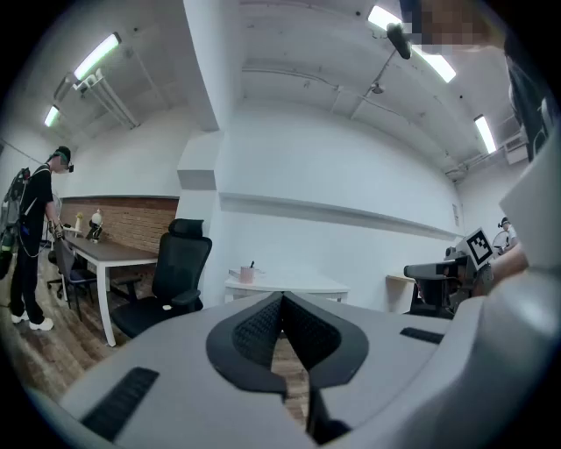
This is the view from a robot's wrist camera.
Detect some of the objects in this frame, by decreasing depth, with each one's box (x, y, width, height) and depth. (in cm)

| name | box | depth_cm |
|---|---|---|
| black office chair | [111, 219, 101, 119] | 94.0 |
| pink cup | [239, 267, 15, 17] | 73.8 |

